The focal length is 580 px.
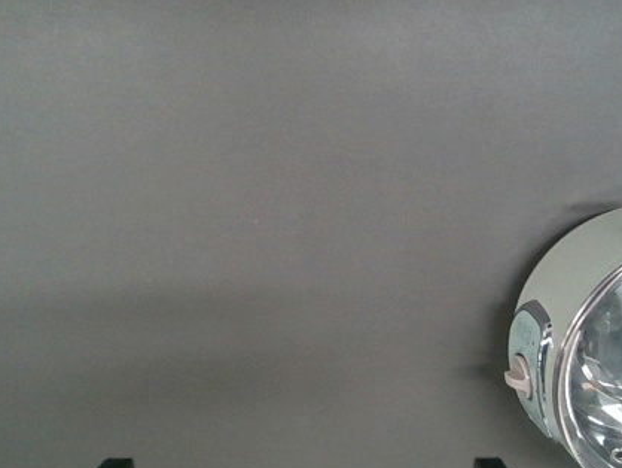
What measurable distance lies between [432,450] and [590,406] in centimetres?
17.8

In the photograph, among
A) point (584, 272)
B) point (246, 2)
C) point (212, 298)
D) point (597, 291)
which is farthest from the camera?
point (212, 298)

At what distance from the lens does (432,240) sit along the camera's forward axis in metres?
0.555

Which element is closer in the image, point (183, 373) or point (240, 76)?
point (240, 76)

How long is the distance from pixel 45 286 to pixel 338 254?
0.298 meters

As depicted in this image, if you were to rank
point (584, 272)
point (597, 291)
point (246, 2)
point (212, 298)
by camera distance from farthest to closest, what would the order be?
point (212, 298) > point (246, 2) > point (584, 272) > point (597, 291)

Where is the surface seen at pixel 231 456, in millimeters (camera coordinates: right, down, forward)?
(-86, 241, 609)

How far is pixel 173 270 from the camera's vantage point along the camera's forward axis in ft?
1.887

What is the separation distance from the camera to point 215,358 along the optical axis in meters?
0.590

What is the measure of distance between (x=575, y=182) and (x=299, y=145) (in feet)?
0.858

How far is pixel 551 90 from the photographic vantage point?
1.720 feet

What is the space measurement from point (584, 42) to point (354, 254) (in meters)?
0.281

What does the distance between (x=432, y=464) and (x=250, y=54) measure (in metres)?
0.453

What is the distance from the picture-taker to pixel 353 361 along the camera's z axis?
0.582m

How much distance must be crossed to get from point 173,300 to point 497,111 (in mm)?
361

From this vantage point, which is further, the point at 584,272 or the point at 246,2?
the point at 246,2

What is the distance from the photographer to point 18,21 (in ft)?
1.776

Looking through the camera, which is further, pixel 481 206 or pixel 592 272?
pixel 481 206

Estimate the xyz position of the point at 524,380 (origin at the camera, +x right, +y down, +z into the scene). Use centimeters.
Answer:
(18.4, 12.6, 48.0)

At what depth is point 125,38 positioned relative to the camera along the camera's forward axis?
1.767 feet

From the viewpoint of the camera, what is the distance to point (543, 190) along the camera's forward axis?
540 millimetres

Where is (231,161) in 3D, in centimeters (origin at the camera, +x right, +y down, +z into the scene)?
(-7.4, -6.7, 55.3)

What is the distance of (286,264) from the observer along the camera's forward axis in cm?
56.7
